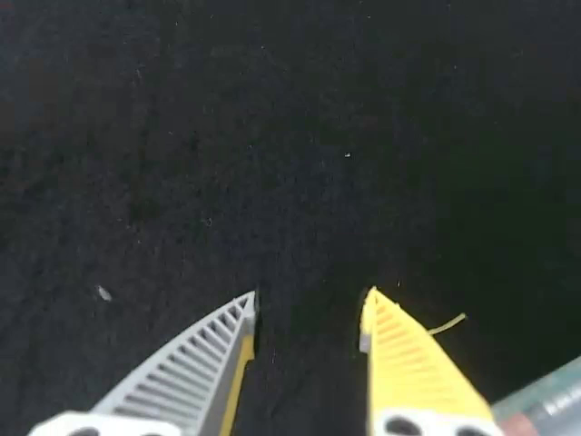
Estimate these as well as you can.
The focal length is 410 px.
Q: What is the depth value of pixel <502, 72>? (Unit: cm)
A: 27.7 cm
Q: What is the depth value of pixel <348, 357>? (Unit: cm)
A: 21.4 cm
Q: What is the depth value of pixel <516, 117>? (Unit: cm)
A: 26.3 cm
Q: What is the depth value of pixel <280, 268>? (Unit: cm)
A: 23.6 cm
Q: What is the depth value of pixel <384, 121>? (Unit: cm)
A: 26.9 cm
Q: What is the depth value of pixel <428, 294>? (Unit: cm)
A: 22.3 cm
